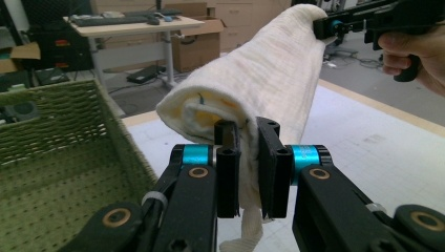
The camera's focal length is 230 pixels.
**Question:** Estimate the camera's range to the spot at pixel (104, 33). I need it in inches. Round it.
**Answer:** 50 inches

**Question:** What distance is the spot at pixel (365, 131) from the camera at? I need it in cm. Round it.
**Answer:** 49 centimetres

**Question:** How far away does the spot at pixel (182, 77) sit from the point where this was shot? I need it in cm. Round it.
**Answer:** 242 centimetres

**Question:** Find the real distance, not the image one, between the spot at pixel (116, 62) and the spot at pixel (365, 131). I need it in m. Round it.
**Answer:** 1.82 metres

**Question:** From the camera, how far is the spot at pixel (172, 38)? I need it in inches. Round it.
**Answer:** 93 inches

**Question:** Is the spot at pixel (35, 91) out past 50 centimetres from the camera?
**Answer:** no

